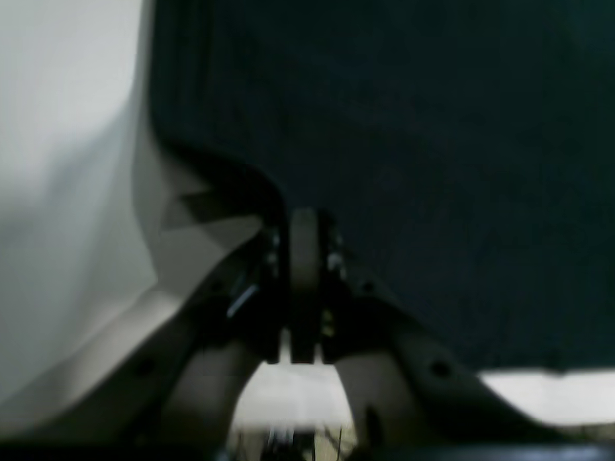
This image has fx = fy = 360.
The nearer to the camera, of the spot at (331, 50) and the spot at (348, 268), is the spot at (348, 268).
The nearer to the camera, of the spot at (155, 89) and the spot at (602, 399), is the spot at (155, 89).
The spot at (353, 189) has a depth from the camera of 6.0 inches.
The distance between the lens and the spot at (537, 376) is 6.3 inches.
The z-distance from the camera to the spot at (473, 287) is 6.2 inches.
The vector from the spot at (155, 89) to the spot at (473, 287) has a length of 6.2 inches.
